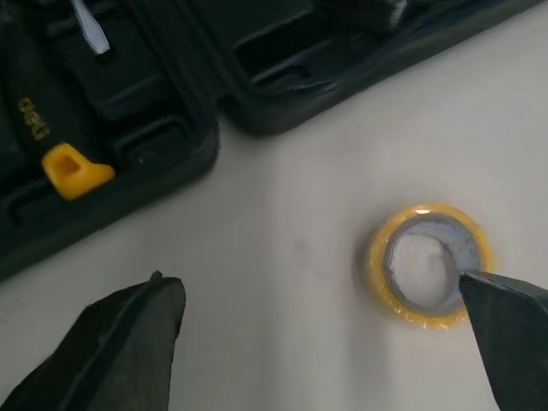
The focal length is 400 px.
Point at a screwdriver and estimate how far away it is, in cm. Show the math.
Location: (55, 130)
Edge pixels: (7, 109), (59, 77)
Span in pixels = √((59 − 7)² + (109 − 77)²) = 61 px
Real span ≈ 2.2 cm
Distance from the camera = focal length × real span ÷ span in pixels = 400 × 2.2 ÷ 61 = 14.4 cm
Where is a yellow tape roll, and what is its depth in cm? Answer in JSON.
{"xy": [462, 238], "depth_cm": 15.1}
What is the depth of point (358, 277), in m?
0.152
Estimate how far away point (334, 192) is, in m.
0.159
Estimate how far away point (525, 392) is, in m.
0.071
